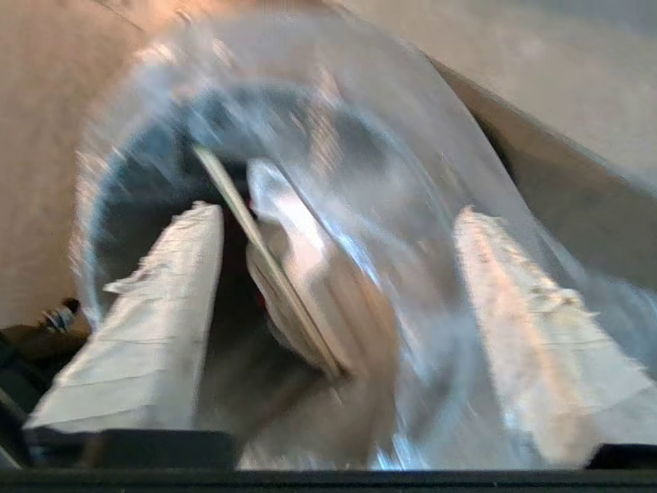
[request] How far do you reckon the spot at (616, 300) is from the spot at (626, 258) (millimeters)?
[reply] Going straight from the spot at (616, 300) to the spot at (626, 258) covers 40 millimeters.
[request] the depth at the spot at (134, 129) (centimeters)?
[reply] From the viewpoint of this photo, the spot at (134, 129) is 18.4 centimeters away.
